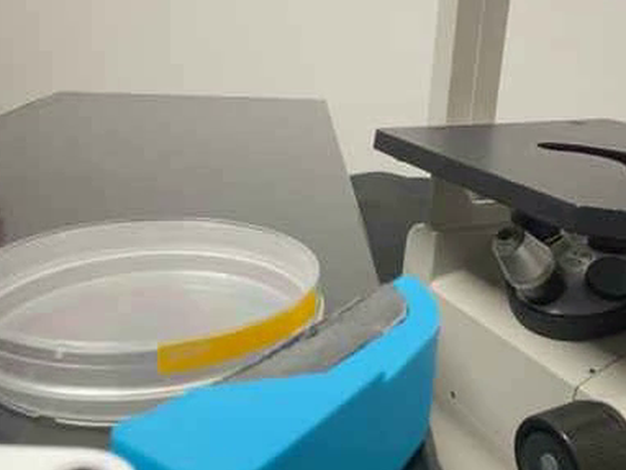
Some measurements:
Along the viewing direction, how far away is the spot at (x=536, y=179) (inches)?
11.7 in
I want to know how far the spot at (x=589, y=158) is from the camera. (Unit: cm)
32.5 cm
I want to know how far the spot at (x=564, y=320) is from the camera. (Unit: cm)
34.6 cm
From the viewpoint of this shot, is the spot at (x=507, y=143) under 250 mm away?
no
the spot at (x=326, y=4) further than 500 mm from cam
yes
